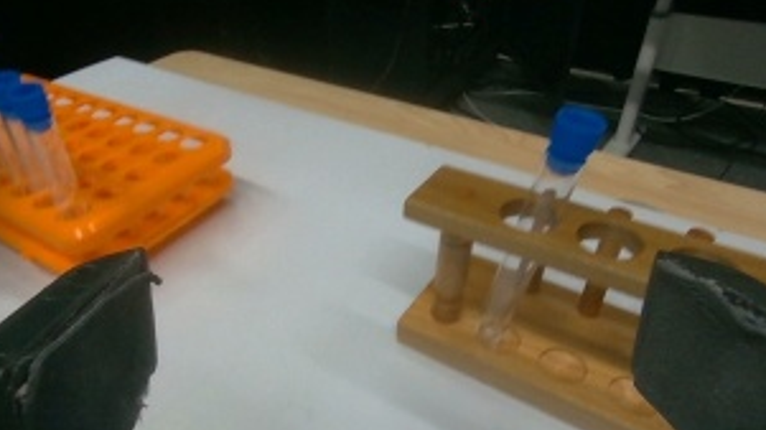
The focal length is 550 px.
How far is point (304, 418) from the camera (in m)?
0.24
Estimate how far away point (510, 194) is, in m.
0.22
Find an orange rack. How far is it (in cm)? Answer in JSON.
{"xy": [153, 176], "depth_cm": 31.8}
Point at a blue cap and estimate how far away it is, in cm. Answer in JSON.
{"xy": [578, 125], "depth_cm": 18.2}
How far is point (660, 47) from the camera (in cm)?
144.3
